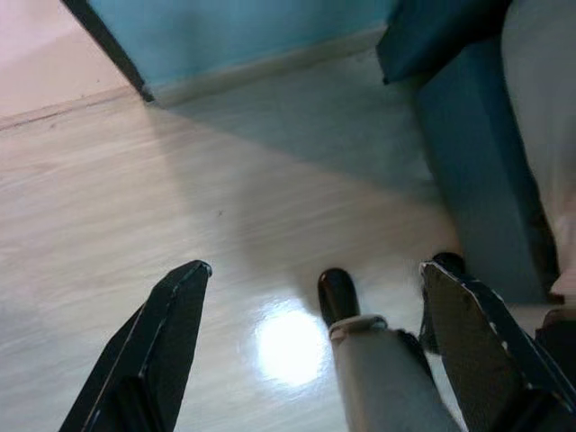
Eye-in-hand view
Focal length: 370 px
Q: Work out which of the spot at <193, 31> and the wooden floor at <226, 226> is closer to the camera.
A: It looks like the spot at <193, 31> is nearer.
Q: Find the depth of the spot at <0, 153>.
A: Somewhere near 65.1 cm.
Q: What is the distance between the spot at <22, 283> and the wooden floor at <226, 226>, measured point to point?
A: They're about 36.2 cm apart.
Q: Report the depth value at the spot at <35, 320>.
A: 61.8 cm or so.
Q: Where along the depth axis is the spot at <22, 283>, counting from the camera?
A: It's about 62.4 cm away.
Q: Say the depth of the spot at <264, 265>.
A: 63.9 cm.
